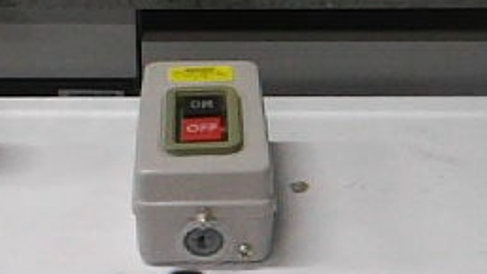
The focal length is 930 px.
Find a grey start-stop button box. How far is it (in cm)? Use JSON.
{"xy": [204, 172], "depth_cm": 37.3}
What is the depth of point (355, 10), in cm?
51.5
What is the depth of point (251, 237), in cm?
38.6
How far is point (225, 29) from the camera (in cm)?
52.3
